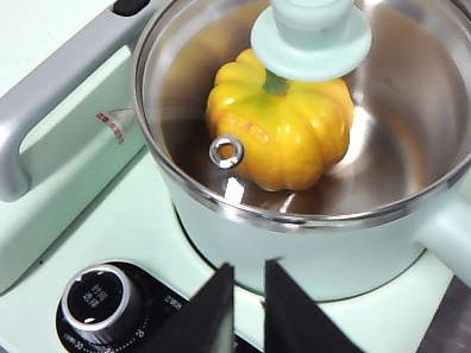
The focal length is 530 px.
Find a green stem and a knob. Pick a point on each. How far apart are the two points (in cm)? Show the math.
Green stem: pixel (274, 88), depth ≈ 27.5 cm
Knob: pixel (101, 302), depth ≈ 25.3 cm
Difference in the image plane ≈ 13.2 cm
Depth difference = 27.5 − 25.3 = 2.2 cm
Total distance = √(difference in the image plane² + depth difference²) = √(13.2² + 2.2²) = 13.4 cm
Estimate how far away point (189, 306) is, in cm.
9.9
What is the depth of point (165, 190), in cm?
30.8
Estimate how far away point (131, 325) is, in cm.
25.7
